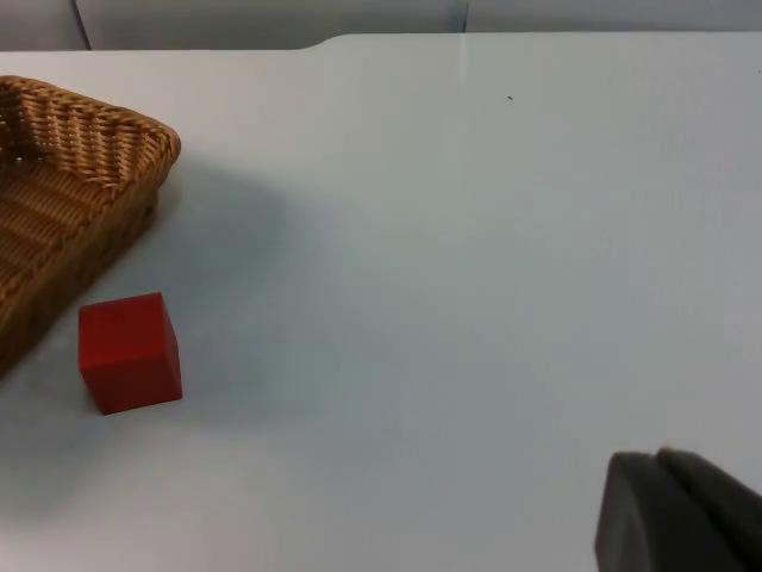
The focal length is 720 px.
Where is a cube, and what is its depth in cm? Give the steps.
Pixel: (129, 350)
Edge pixels: (116, 299), (138, 407)
Span in pixels = √((138 - 116)² + (407 - 299)²) = 110 px
Physical span ≈ 6.8 cm
Depth = focal length × physical span / span in pixels = 720 × 6.8 / 110 = 44.5 cm
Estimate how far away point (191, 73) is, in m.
0.696
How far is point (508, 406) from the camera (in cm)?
45.0
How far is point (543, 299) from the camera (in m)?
0.508
